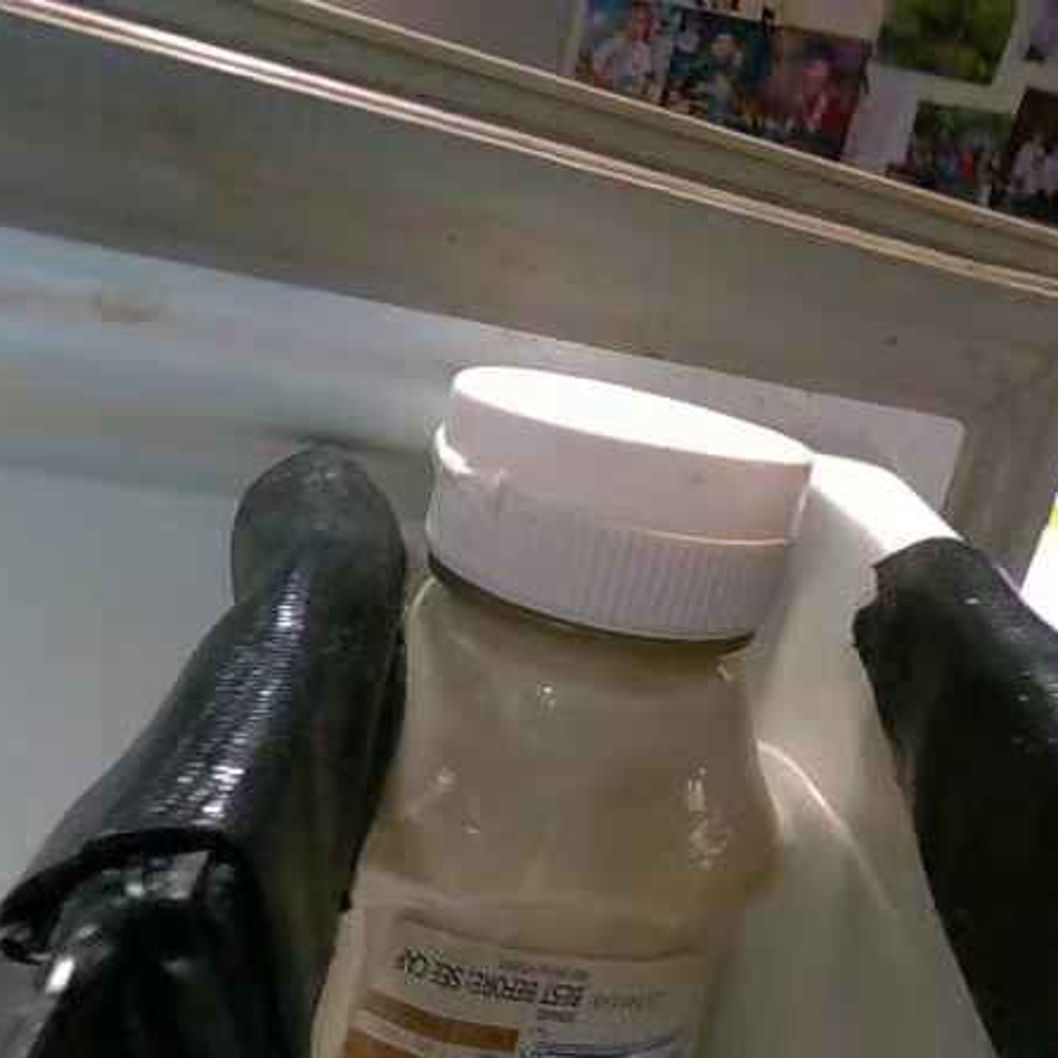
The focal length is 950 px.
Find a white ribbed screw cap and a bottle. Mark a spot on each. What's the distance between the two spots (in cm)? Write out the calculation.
White ribbed screw cap: at (607, 507), depth ≈ 8.1 cm
Bottle: at (569, 850), depth ≈ 8.7 cm
Gap across the image ≈ 3.1 cm
Depth gap = 8.7 - 8.1 = 0.6 cm
Total distance = √(gap across the image² + depth gap²) = √(3.1² + 0.6²) = 3.2 cm
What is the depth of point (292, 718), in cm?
6.3
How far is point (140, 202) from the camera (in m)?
0.123
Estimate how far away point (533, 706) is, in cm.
8.5
